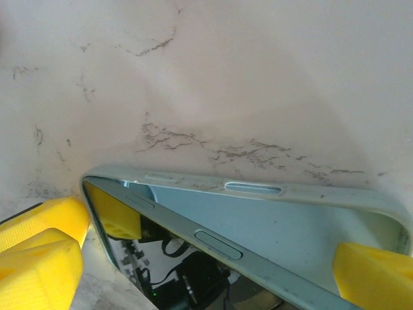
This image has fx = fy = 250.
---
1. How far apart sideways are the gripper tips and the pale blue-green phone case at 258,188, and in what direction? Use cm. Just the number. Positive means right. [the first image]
+2.1
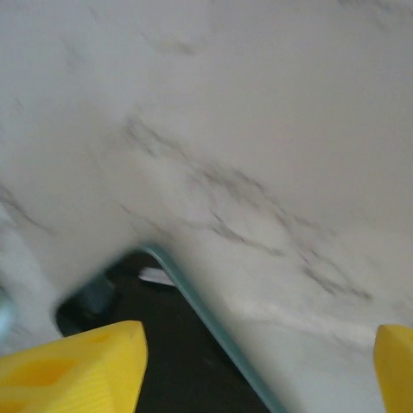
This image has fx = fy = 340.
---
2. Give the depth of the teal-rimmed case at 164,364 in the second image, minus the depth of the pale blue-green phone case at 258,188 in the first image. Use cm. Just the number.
5.0
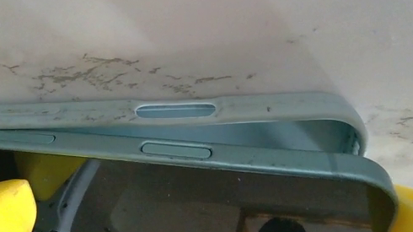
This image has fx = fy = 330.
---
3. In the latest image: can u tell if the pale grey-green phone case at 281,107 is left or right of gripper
right
